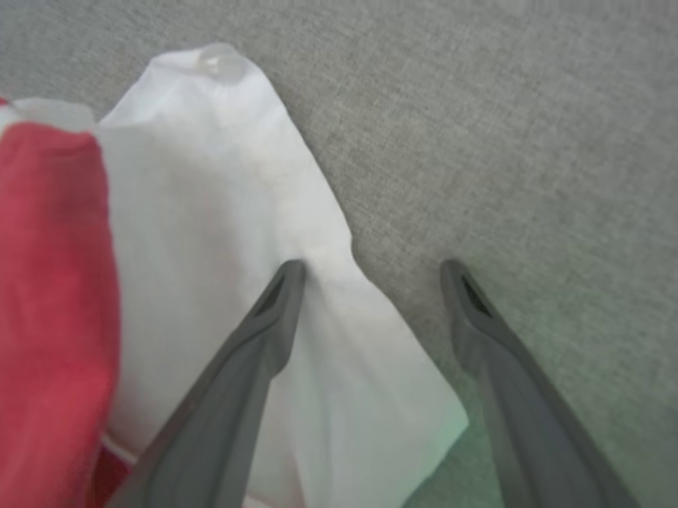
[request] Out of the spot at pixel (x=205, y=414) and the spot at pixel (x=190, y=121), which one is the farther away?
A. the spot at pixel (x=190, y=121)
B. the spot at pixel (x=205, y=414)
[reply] A. the spot at pixel (x=190, y=121)
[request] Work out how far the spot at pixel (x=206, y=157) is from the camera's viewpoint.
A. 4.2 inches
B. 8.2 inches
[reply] A. 4.2 inches
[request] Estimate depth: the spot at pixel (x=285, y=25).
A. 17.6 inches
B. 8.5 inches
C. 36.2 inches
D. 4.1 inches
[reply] D. 4.1 inches
